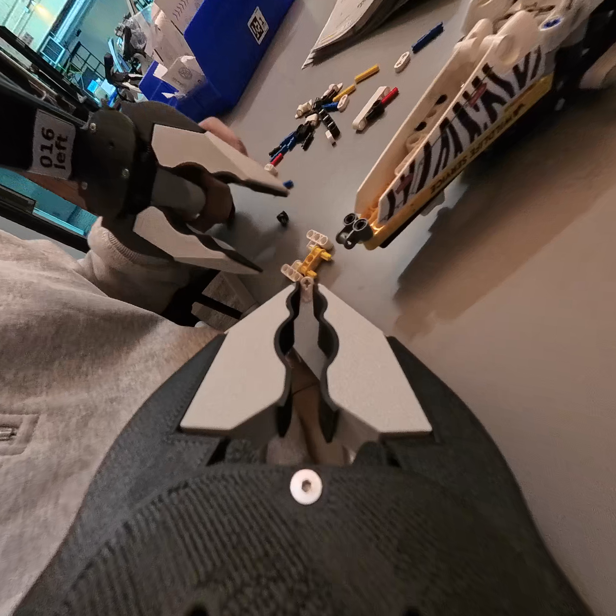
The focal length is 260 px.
Query: In this picture, how far from the camera is the point at column 343, row 203 (centimetres)? Round it.
Result: 20 cm
Query: The point at column 180, row 176 further away than the point at column 529, row 583?
Result: yes
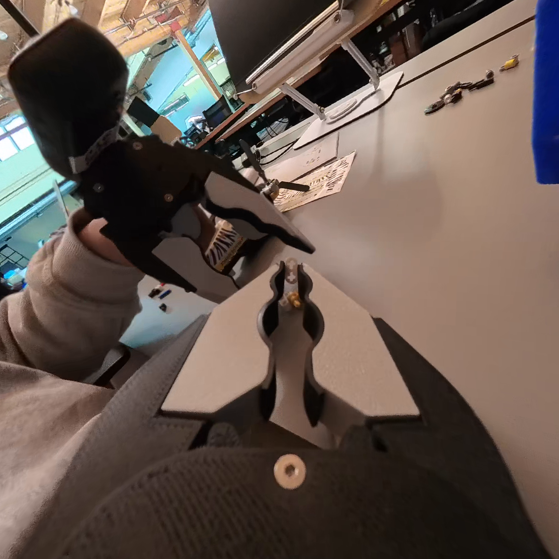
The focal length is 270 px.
Query: In this picture, how far from the camera is the point at column 312, row 434 (centimetres)? Round it.
Result: 14 cm
Query: The point at column 104, row 229 further away than the point at column 58, row 137?
Result: yes
